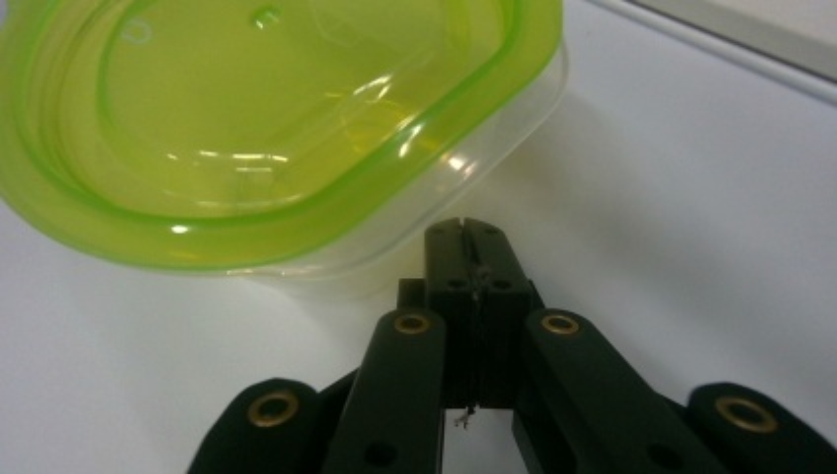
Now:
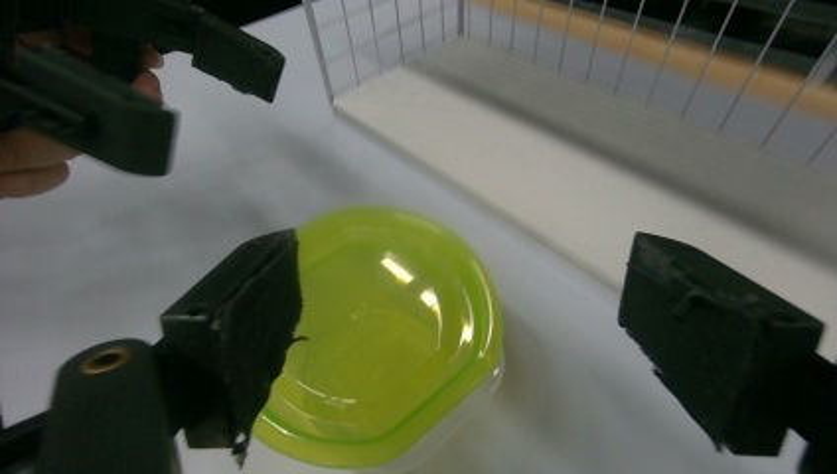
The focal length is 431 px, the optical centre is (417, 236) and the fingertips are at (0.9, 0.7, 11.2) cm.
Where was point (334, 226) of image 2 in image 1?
out of view
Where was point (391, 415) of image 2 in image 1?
[329, 174]
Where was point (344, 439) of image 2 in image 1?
[224, 218]
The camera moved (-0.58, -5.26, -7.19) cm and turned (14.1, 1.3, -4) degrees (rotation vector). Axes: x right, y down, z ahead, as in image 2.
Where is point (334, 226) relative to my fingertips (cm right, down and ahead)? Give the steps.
Same point in image 1: out of view, so can't triangulate
Estimated depth ≈ 19.0 cm
Right of the camera = (x - centre x) * depth / focal length = (334 - 417) * 19.0 / 431 = -3.7 cm
Down from the camera = (y - centre y) * depth / focal length = (226 - 236) * 19.0 / 431 = -0.4 cm
From the fingertips = (right, down, depth) - fingertips = (-3.7, -0.4, 19.0) - (0.9, 0.7, 11.2) = (-4.6, -1.1, 7.8) cm
Between the fingers? no
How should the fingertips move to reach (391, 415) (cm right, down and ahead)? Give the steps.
Same point in image 1: (329, 174)
Lens distortion: small
Corrected for the turn = (329, 174) rotated by (-14.1, -1.3, 4) degrees = (320, 274)
Shift in y = 274 - 415 = -141 px
Pixels from centre = 274 - 236 = 38 px
Depth = (focal length * move down - pixels from centre * move ahead) / shift = (431 * (-5.26) - 38 * (-7.19)) / (-141) = (-2267.06 - (-273.22)) / (-141) = -1993.84 / (-141) = 14.1 cm
Right of the camera = (x - centre x) * depth / focal length = (391 - 417) * 14.1 / 431 = -0.9 cm
Down from the camera = (y - centre y) * depth / focal length = (415 - 236) * 14.1 / 431 = 5.9 cm
From the fingertips = (right, down, depth) - fingertips = (-0.9, 5.9, 14.1) - (0.9, 0.7, 11.2) = (-1.8, 5.2, 2.9) cm
Between the fingers? no
